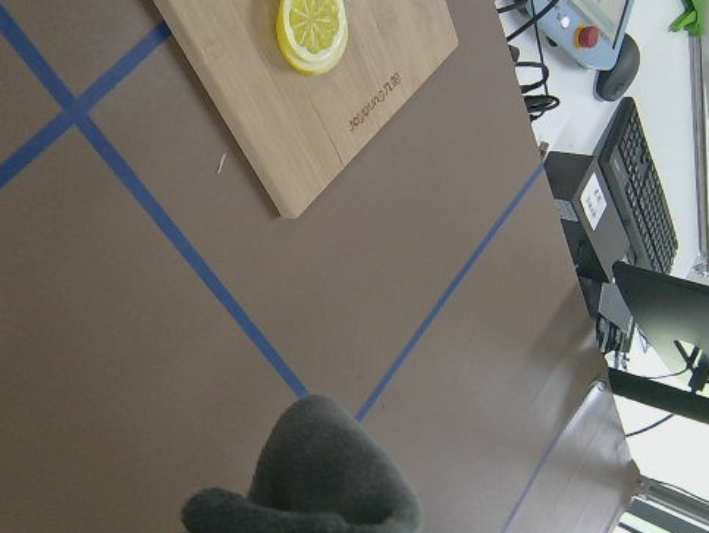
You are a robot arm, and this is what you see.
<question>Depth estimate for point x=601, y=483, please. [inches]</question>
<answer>That's 46.3 in.</answer>
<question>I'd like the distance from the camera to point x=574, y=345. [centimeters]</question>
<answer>Approximately 98.0 cm.</answer>
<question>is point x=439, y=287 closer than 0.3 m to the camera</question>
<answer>No.</answer>
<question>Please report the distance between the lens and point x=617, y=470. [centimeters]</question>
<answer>Somewhere near 121.7 cm.</answer>
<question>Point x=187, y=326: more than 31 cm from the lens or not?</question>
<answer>Yes.</answer>
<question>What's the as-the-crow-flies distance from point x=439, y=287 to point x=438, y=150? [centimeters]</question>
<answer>It comes to 14.3 cm.</answer>
